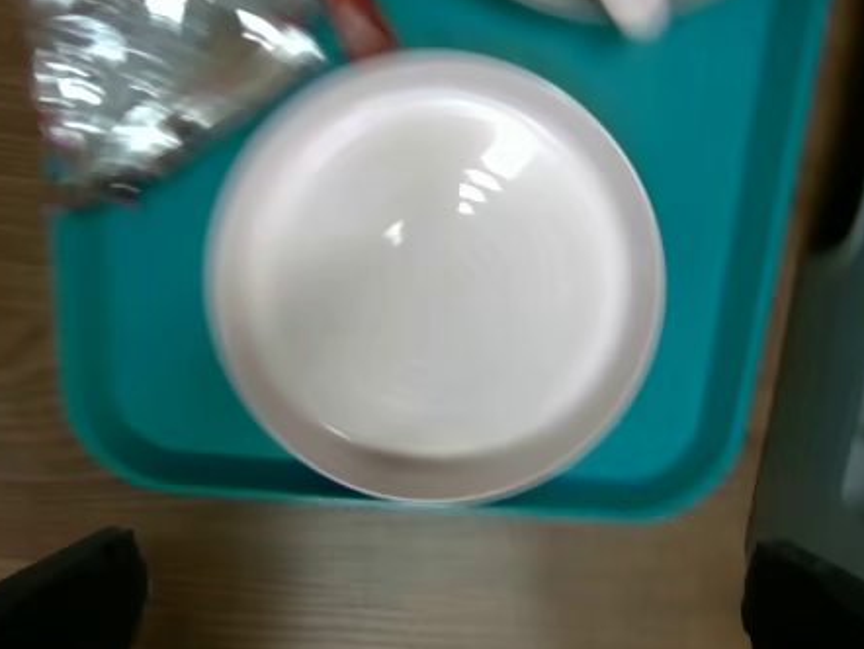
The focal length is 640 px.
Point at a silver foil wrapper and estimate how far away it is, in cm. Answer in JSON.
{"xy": [167, 59], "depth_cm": 23.8}
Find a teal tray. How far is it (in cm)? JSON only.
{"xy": [698, 94], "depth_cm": 26.7}
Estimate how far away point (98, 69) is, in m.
0.232
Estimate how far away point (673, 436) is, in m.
0.302
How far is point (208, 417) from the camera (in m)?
0.295
